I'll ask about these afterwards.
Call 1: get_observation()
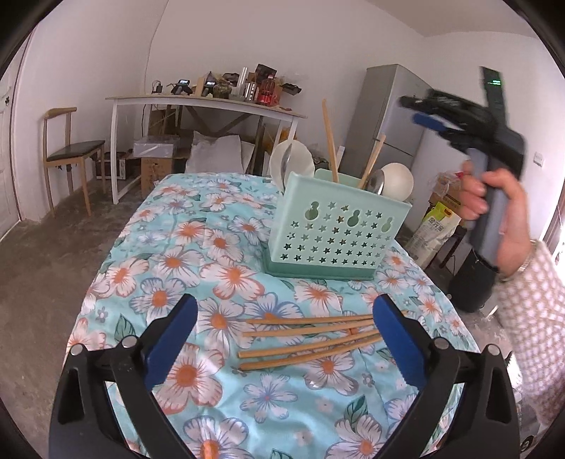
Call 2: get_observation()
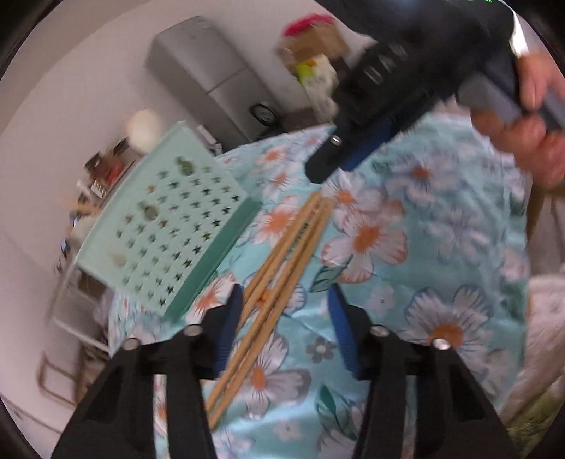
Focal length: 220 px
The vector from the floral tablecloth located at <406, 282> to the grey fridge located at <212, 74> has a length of 224.7 cm.
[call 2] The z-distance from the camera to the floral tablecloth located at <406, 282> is 11.1 cm.
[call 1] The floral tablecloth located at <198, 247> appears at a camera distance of 26.7 cm.
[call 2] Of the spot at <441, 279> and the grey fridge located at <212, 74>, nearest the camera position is the spot at <441, 279>.
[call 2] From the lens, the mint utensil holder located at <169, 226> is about 20.3 cm away.
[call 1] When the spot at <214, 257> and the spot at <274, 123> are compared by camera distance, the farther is the spot at <274, 123>.
